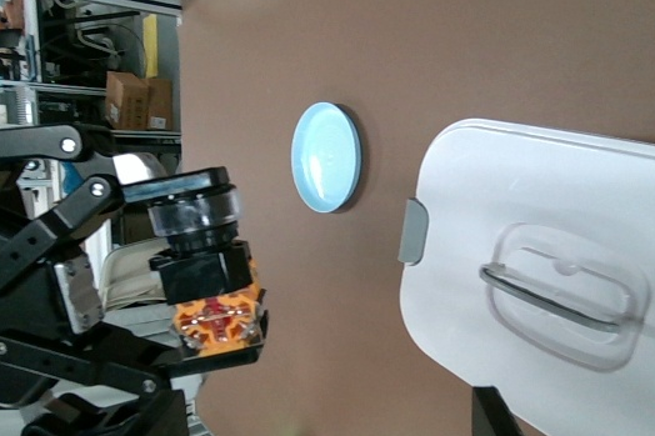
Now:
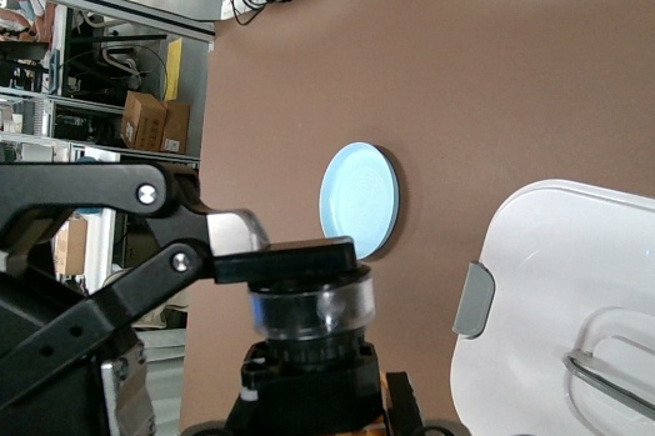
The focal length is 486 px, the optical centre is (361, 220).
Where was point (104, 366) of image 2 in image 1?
[57, 266]
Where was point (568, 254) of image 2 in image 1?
[482, 182]
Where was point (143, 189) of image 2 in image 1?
[65, 142]
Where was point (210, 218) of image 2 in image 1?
[115, 158]
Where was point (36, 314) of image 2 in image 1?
[6, 234]
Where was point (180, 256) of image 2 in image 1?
[97, 185]
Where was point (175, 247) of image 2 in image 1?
[92, 180]
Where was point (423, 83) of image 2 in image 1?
[373, 39]
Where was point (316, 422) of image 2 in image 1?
[204, 291]
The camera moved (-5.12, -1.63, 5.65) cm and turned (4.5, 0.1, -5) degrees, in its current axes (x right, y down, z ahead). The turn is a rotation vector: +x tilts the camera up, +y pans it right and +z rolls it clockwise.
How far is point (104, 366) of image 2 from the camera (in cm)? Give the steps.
Match in image 1: (57, 266)
Lens distortion: small
Corrected for the turn = (57, 266) rotated by (-4.5, -0.1, 5) degrees = (49, 278)
Shift in y = 278 - 366 = -88 px
Pixels from centre = 278 - 220 = 58 px
Depth = (focal length * move down - pixels from centre * move ahead) / shift = (486 * (-1.63) - 58 * 5.65) / (-88) = (-792.18 - 327.7) / (-88) = -1119.88 / (-88) = 12.7 cm
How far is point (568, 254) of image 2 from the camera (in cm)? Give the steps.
Match in image 1: (482, 182)
Lens distortion: small
Corrected for the turn = (482, 182) rotated by (-4.5, -0.1, 5) degrees = (482, 231)
Shift in x = 482 - 568 = -86 px
Pixels from centre = 482 - 361 = 121 px
Depth = (focal length * move right - pixels from centre * move ahead) / shift = (486 * (-5.12) - 121 * 5.65) / (-86) = (-2488.32 - 683.65) / (-86) = -3171.97 / (-86) = 36.9 cm
